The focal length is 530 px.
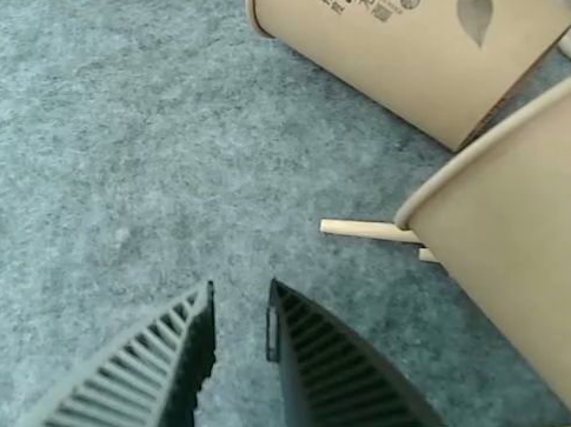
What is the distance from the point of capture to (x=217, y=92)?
0.578 feet

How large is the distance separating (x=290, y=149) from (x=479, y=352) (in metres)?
0.080

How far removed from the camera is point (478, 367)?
0.508 ft

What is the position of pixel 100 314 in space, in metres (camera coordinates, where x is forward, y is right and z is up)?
(0.154, -0.054, -0.029)

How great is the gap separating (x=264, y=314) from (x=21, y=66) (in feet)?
0.383

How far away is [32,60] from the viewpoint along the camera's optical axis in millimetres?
176

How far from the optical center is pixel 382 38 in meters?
0.140

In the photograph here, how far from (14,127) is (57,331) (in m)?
0.068

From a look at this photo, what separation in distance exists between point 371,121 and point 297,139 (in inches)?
0.98

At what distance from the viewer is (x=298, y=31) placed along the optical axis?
151 mm

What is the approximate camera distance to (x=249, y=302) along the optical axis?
0.513 feet

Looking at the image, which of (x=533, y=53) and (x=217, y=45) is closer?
(x=533, y=53)

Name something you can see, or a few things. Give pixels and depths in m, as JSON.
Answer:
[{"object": "chopstick", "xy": [366, 229], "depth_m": 0.161}]

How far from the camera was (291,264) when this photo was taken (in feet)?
0.525

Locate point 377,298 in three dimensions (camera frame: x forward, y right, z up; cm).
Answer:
(15.9, 2.6, -2.5)

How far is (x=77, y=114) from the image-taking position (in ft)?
0.561
